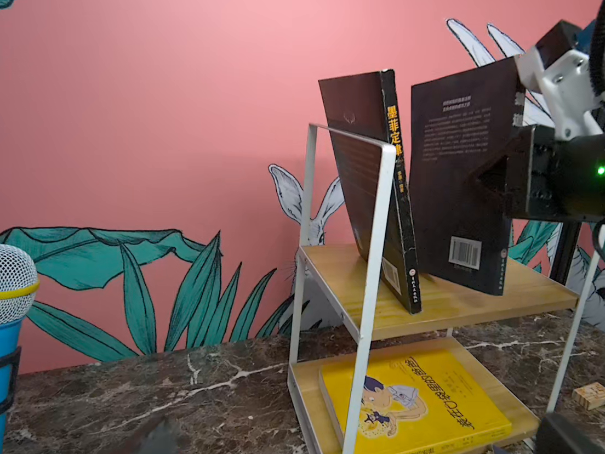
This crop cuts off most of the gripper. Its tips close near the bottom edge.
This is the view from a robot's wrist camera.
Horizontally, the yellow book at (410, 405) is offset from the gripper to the right.
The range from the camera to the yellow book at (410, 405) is 466 mm.
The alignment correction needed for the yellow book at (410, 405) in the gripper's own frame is 79 mm to the right and 314 mm down.
